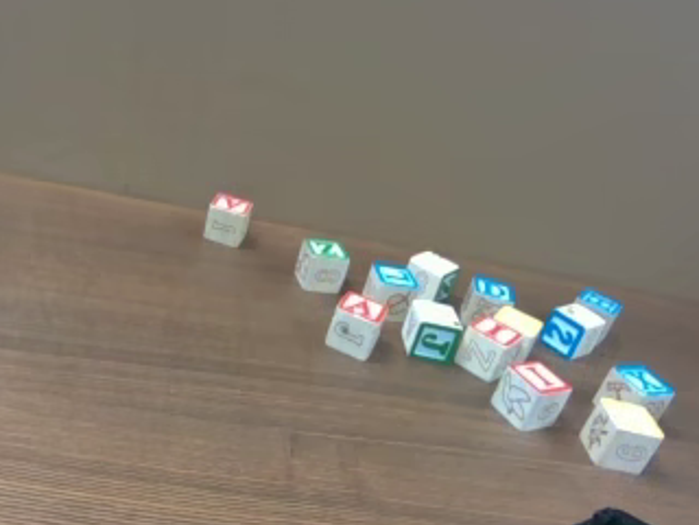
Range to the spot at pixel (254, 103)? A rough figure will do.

583 millimetres, roughly.

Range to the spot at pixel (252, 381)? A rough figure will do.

410 millimetres, roughly.

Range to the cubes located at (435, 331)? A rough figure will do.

485 millimetres, roughly.

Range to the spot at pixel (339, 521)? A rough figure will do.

333 millimetres, roughly.

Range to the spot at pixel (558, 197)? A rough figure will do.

658 millimetres, roughly.

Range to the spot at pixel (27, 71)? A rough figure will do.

544 millimetres, roughly.

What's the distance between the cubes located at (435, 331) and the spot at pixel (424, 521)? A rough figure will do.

158 millimetres or so.

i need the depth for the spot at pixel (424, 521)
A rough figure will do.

Approximately 351 millimetres.

